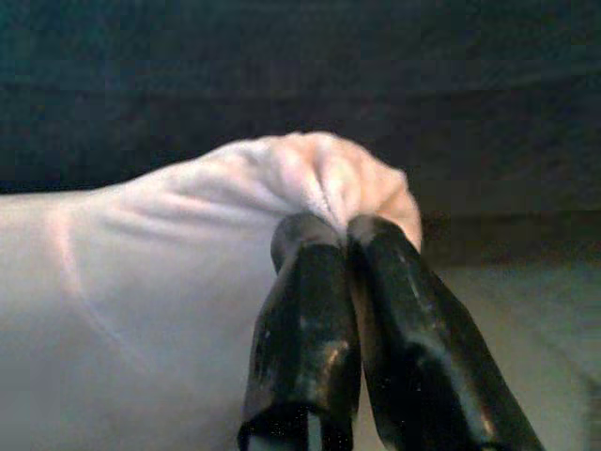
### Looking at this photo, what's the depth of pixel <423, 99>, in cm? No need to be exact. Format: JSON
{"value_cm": 18}

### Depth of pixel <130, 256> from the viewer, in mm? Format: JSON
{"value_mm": 123}

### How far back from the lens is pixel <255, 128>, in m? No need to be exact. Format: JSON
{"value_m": 0.19}

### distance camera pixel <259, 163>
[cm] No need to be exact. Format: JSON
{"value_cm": 11}

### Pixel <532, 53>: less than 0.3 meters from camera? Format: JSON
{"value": true}

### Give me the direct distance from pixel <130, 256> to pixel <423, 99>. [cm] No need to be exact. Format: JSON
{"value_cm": 14}

